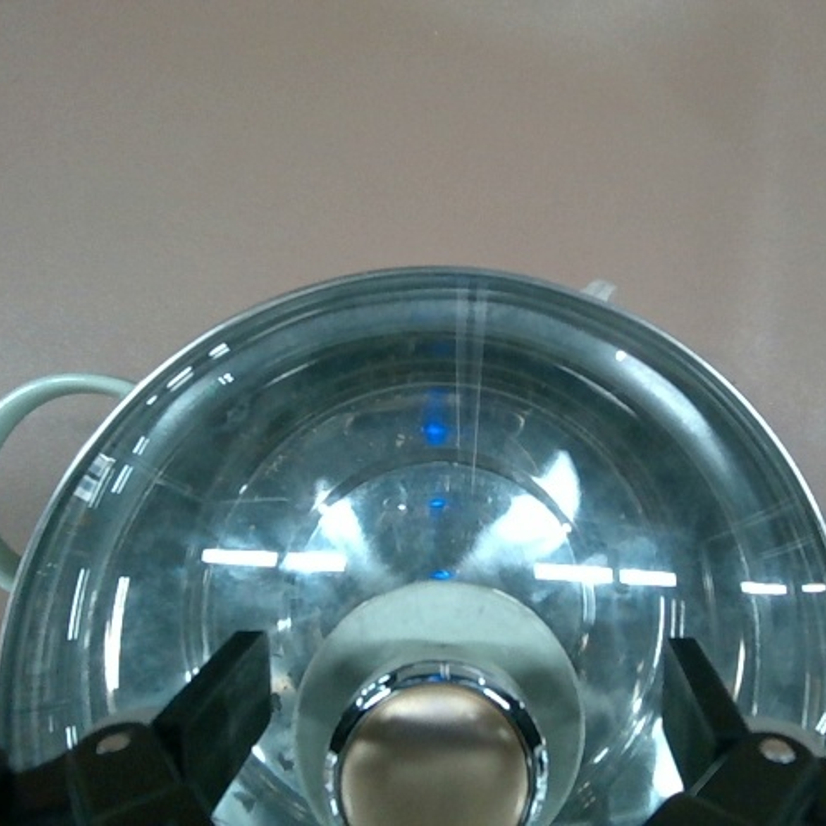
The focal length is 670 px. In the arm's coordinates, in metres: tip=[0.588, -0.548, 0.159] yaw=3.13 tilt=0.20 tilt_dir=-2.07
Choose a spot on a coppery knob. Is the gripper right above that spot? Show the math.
Coppery knob: at (437, 758)
Spot straight below the gripper: (467, 672)
Offset right in the image ≈ -0.007 m
Offset up in the image ≈ -0.008 m
Image right, in the arm's axes = (cos(yaw), sin(yaw)) = (cos(3.13), sin(3.13)) = (-1.000, 0.012)
Image up, in the arm's axes = (-sin(yaw), cos(yaw)) = (-0.012, -1.000)
Move = offset right × image right + offset up × image up = -0.007 × (-1.000, 0.012) + (-0.008) × (-0.012, -1.000) = (0.007, 0.008) m
Target = tip + move = (0.588, -0.548) + (0.007, 0.008) = (0.595, -0.540) m
Length of the move = √(0.007² + 0.008²) = 0.011 m
Lined up (within 0.02 m)? 0.011 < 0.02, so yes
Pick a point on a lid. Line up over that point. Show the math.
Lid: at (470, 448)
Spot straight below the gripper: (467, 672)
Offset right in the image ≈ 0.002 m
Offset up in the image ≈ 0.057 m
Image right, in the arm's axes = (cos(yaw), sin(yaw)) = (cos(3.13), sin(3.13)) = (-1.000, 0.012)
Image up, in the arm's axes = (-sin(yaw), cos(yaw)) = (-0.012, -1.000)
Move = offset right × image right + offset up × image up = 0.002 × (-1.000, 0.012) + 0.057 × (-0.012, -1.000) = (-0.003, -0.057) m
Target = tip + move = (0.588, -0.548) + (-0.003, -0.057) = (0.585, -0.605) m
Length of the move = √((-0.003)² + (-0.057)²) = 0.057 m
Lined up already (within 0.02 m)? 0.057 ≥ 0.02, so no
